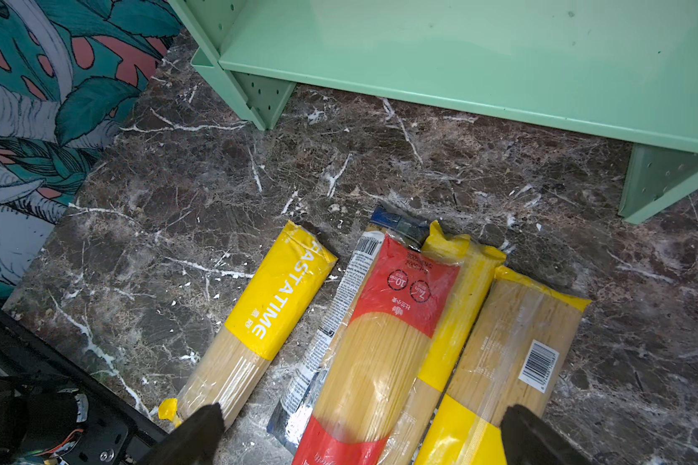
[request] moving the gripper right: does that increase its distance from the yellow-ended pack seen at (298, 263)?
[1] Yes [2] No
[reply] 1
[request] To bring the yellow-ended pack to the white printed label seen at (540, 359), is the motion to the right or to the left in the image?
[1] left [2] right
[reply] 2
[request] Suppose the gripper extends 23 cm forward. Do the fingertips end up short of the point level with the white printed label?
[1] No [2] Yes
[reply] 1
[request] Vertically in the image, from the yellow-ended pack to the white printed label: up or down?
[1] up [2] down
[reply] 2
